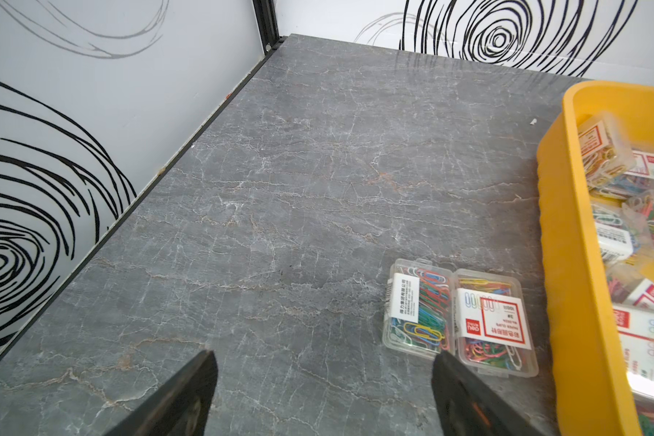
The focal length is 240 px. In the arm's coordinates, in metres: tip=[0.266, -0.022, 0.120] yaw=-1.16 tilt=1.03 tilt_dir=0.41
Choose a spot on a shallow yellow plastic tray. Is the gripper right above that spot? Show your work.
Shallow yellow plastic tray: at (594, 394)
Where the gripper would land: (326, 371)
Gap right in the picture: about 0.153 m
Gap up in the picture: about -0.013 m
Picture right, in the arm's axes = (cos(yaw), sin(yaw)) = (cos(-1.16), sin(-1.16)) = (0.399, -0.917)
Picture up, in the arm's axes = (-sin(yaw), cos(yaw)) = (0.917, 0.399)
Move = gap right * picture right + gap up * picture up = 0.153 * (0.399, -0.917) + (-0.013) * (0.917, 0.399) = (0.049, -0.145) m
Goal = tip + move = (0.266, -0.022) + (0.049, -0.145) = (0.315, -0.167) m
Distance to move = sqrt(0.049^2 + (-0.145)^2) = 0.153 m
Lined up (within 0.02 m)? 0.153 >= 0.02, so no
